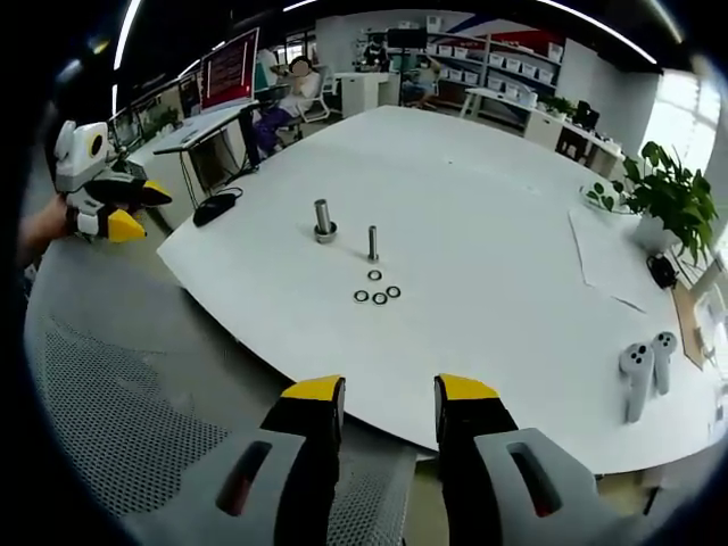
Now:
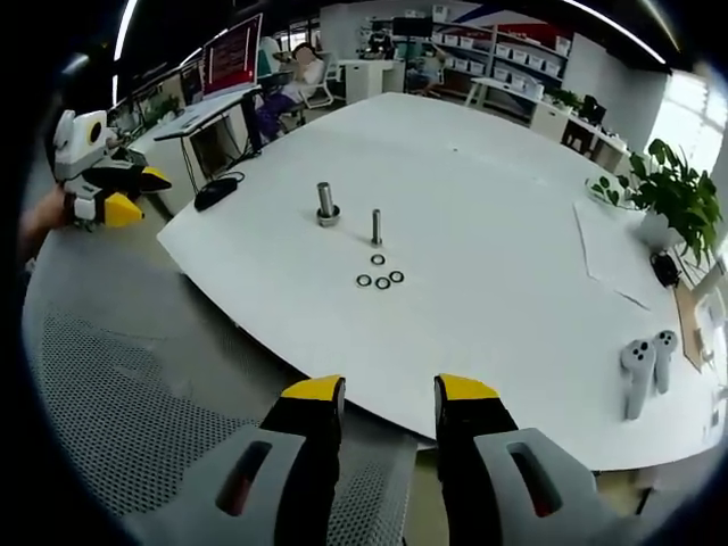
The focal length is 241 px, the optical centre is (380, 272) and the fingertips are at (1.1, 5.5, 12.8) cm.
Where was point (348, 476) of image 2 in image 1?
[348, 484]
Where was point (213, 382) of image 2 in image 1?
[214, 396]
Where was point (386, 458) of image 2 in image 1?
[385, 468]
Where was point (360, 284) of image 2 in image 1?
[357, 300]
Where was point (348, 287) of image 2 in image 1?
[345, 302]
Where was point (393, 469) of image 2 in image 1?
[392, 478]
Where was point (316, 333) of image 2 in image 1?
[315, 348]
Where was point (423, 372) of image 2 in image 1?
[421, 383]
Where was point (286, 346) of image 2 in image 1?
[285, 360]
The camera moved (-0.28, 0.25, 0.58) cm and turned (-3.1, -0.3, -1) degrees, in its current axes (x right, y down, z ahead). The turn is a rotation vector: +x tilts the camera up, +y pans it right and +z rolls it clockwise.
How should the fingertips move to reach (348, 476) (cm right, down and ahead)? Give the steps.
Same point in image 1: (348, 484)
Lens distortion: too large to triangulate
Depth by eye: about 15.9 cm
Right of the camera: about -2.9 cm
Down from the camera: about 18.6 cm
From the fingertips = (right, down, depth) - fingertips = (-2.9, 18.6, 15.9) - (1.1, 5.5, 12.8) = (-4.0, 13.1, 3.1) cm
Would closing now pinch that exact spot? no
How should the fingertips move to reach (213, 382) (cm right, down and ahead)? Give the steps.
Same point in image 1: (214, 396)
Lens distortion: too large to triangulate
Depth by eye: about 21.8 cm
Right of the camera: about -20.4 cm
Down from the camera: about 13.5 cm
From the fingertips = (right, down, depth) - fingertips = (-20.4, 13.5, 21.8) - (1.1, 5.5, 12.8) = (-21.5, 8.0, 9.0) cm
Would closing now pinch that exact spot? no
